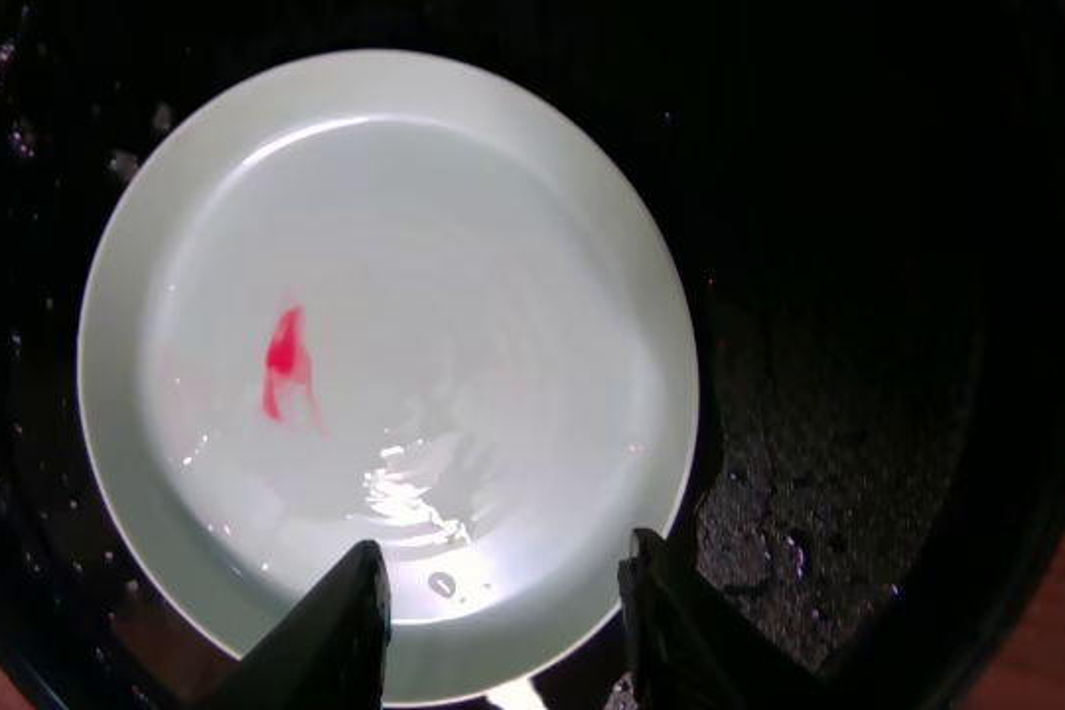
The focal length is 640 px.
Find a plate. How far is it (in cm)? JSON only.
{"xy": [387, 352], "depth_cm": 18.9}
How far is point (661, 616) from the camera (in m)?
0.074
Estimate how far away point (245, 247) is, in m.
0.196
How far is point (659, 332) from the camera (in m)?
0.171
